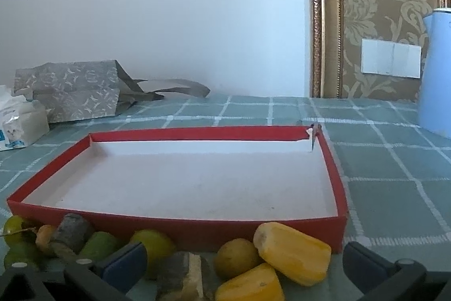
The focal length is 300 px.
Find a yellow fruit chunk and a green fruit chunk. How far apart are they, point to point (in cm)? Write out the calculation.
Yellow fruit chunk: pixel (298, 256), depth ≈ 17.7 cm
Green fruit chunk: pixel (159, 246), depth ≈ 19.2 cm
Offset in the image plane ≈ 9.1 cm
Depth offset = 19.2 − 17.7 = 1.5 cm
Straight-line distance = √(offset in the image plane² + depth offset²) = √(9.1² + 1.5²) = 9.2 cm
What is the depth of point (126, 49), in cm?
79.0
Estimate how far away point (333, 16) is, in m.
0.630
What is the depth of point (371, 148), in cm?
39.6
